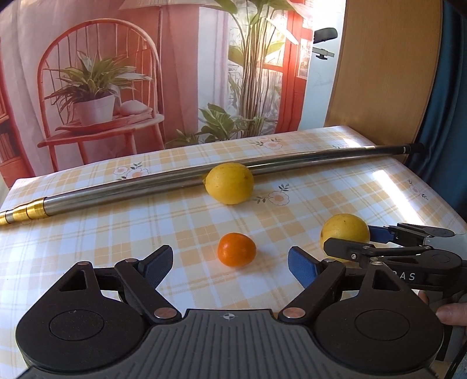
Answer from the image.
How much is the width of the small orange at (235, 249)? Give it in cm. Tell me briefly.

I'd estimate 3.9 centimetres.

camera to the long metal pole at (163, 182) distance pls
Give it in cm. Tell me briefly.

I'd say 29.4 centimetres.

